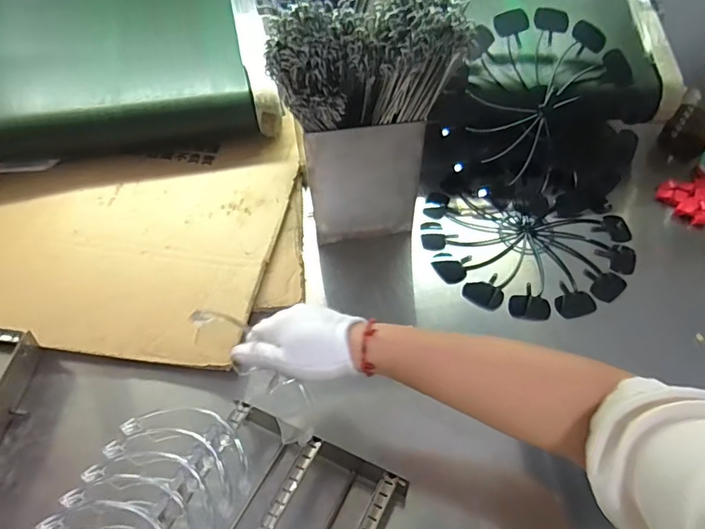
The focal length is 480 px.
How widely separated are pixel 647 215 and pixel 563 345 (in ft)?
1.544

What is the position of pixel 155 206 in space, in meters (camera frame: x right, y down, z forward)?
(-0.288, -0.081, 0.764)

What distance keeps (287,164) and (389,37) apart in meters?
0.336

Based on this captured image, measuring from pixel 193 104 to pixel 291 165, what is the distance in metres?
0.167

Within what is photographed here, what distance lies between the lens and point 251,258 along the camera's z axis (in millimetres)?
696

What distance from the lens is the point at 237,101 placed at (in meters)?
0.799

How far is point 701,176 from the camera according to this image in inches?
31.77

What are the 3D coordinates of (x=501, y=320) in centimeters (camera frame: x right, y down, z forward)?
(20.7, 7.8, 64.2)

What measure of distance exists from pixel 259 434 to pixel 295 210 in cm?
34.3

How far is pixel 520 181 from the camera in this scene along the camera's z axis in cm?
81.5

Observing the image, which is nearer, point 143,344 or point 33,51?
point 143,344

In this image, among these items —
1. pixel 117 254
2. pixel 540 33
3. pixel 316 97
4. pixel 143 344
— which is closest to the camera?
pixel 316 97

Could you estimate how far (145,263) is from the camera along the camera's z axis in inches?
27.47

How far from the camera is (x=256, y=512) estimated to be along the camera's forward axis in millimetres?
508

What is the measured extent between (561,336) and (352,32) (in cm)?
44.9

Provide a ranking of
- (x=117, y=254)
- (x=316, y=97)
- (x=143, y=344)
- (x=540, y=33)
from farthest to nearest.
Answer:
(x=540, y=33) > (x=117, y=254) > (x=143, y=344) > (x=316, y=97)

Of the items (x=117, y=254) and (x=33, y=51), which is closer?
(x=117, y=254)

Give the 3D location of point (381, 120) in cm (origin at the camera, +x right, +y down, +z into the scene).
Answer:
(3.8, -16.8, 59.2)

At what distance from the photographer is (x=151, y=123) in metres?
0.797

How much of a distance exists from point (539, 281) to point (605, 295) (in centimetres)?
9.5

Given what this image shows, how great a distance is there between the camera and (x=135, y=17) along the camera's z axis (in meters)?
0.892

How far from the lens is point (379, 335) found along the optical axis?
0.413 meters

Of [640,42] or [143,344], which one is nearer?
[143,344]
